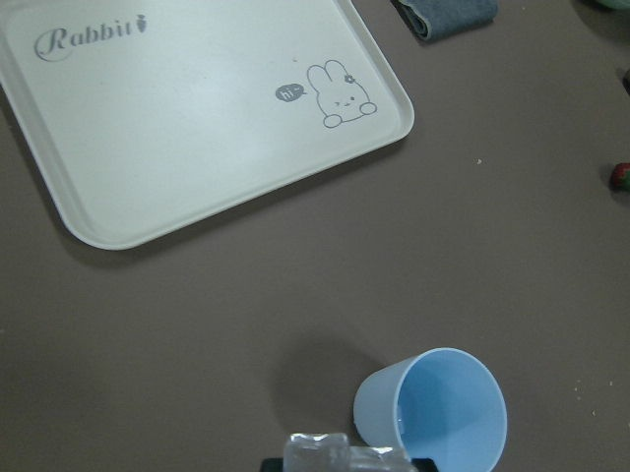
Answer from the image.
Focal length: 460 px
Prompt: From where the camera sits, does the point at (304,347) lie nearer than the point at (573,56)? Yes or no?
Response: yes

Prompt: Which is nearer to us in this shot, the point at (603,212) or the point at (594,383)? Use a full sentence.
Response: Measured from the camera, the closer of the point at (603,212) and the point at (594,383) is the point at (594,383).

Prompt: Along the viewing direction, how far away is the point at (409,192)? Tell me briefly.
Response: The point at (409,192) is at a depth of 411 mm.

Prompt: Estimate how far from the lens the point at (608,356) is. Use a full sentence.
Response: The z-distance from the camera to the point at (608,356) is 430 mm.

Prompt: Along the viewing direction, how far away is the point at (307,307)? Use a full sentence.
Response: From the viewpoint of this photo, the point at (307,307) is 346 mm away.

